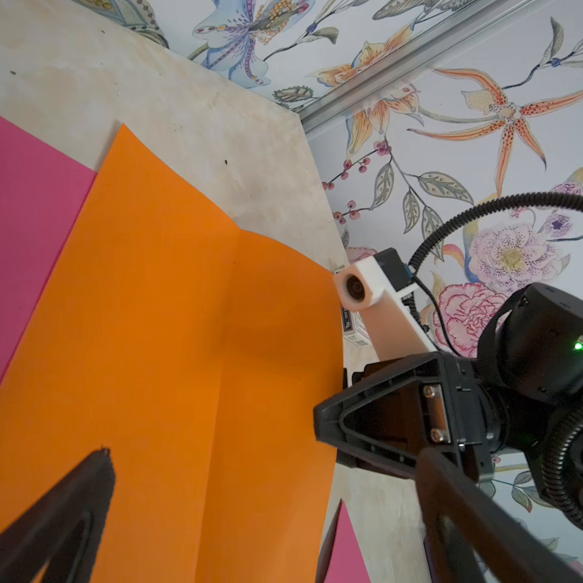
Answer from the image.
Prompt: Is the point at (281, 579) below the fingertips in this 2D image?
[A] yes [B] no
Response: A

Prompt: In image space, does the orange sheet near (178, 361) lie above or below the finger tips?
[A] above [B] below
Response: A

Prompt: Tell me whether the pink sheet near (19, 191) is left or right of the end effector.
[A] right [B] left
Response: B

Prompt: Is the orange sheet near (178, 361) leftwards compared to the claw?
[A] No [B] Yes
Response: B

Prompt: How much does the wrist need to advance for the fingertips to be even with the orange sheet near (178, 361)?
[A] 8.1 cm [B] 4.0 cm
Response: A

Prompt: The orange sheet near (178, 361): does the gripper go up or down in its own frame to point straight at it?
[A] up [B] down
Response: B

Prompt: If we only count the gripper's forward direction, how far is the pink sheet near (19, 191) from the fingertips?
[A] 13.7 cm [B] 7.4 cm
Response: B

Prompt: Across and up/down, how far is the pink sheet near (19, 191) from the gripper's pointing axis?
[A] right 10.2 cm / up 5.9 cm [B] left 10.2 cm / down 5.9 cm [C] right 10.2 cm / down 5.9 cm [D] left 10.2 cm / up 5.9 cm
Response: D

